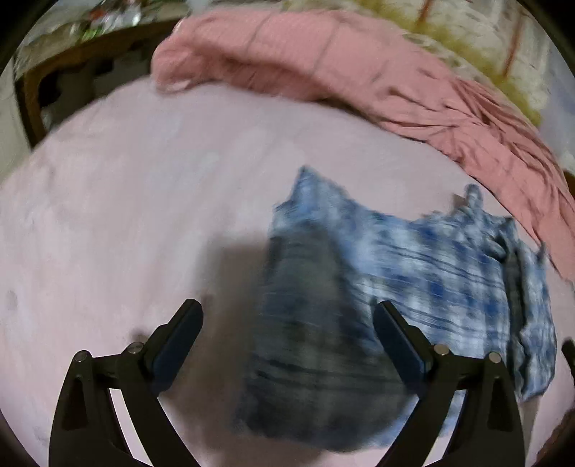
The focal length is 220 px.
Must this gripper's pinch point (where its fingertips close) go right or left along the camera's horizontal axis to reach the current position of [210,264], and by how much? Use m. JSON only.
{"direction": "left", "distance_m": 0.051}

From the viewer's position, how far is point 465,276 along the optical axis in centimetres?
15.0

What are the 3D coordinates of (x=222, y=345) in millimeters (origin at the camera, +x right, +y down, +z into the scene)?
(-37, 61, 114)

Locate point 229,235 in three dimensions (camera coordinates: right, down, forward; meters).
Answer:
(-0.041, -0.003, 0.158)

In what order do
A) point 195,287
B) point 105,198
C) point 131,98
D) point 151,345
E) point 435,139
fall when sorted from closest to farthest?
1. point 151,345
2. point 195,287
3. point 105,198
4. point 131,98
5. point 435,139

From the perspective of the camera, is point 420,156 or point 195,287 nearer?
point 195,287

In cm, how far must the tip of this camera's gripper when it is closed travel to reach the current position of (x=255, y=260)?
3.5

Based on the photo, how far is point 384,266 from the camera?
0.146 m

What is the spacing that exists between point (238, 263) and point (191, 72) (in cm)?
39.8

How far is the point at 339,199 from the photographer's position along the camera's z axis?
5.78 inches

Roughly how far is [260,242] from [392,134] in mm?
354

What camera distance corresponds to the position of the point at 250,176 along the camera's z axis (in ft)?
0.657

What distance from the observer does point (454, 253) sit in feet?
0.523

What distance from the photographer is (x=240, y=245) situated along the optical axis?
6.10 inches

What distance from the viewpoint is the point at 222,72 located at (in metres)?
0.330

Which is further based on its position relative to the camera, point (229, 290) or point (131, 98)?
point (131, 98)

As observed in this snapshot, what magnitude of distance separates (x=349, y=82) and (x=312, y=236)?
1.081 ft

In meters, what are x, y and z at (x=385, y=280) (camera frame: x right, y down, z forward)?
(0.067, 0.028, 0.137)

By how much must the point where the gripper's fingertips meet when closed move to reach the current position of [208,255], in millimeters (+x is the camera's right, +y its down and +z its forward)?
(-53, -24, 15)

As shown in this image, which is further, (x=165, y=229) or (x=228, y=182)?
(x=228, y=182)

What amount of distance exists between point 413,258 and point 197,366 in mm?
170

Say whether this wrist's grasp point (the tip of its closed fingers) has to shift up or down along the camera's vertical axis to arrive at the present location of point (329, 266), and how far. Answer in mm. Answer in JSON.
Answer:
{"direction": "up", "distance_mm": 21}

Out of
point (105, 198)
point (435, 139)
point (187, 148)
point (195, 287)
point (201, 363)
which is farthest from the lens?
point (435, 139)

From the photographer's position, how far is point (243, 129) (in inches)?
9.93

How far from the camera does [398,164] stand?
0.279m

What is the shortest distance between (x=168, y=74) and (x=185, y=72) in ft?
0.114

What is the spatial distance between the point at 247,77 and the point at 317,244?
39.6 cm
